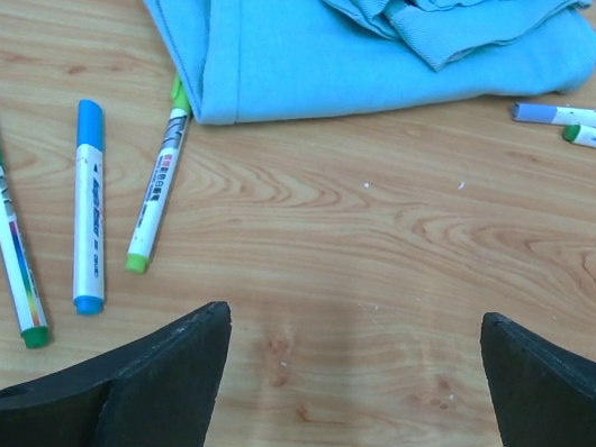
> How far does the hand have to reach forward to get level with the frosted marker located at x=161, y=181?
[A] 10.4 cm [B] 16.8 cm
A
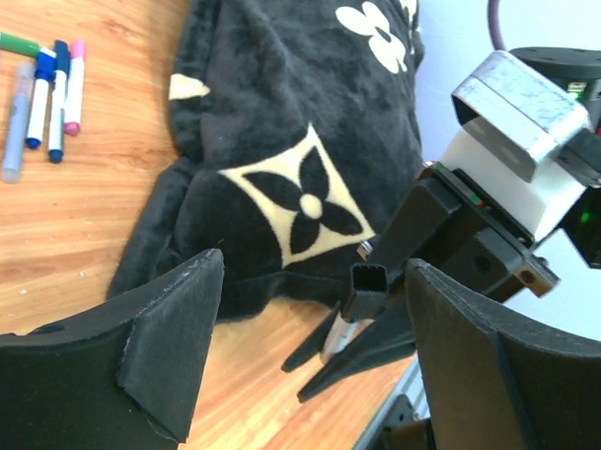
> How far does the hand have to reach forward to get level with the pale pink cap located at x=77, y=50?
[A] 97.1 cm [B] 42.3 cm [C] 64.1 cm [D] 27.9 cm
D
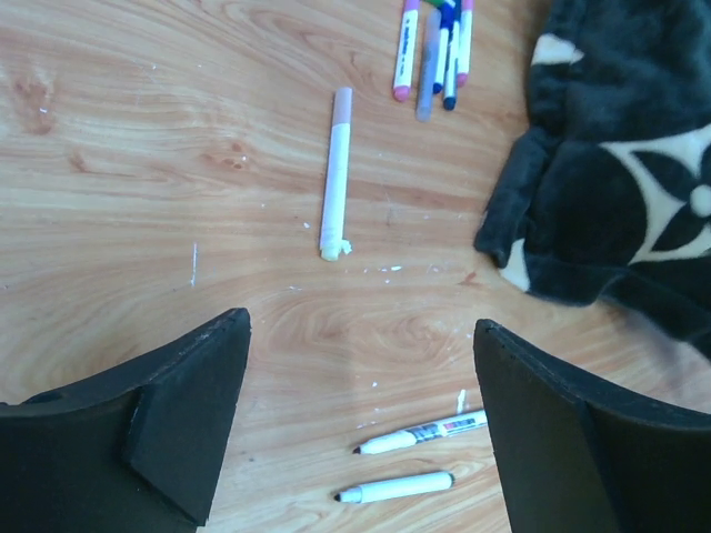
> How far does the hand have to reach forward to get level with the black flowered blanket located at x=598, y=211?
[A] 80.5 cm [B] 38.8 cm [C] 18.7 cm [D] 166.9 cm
C
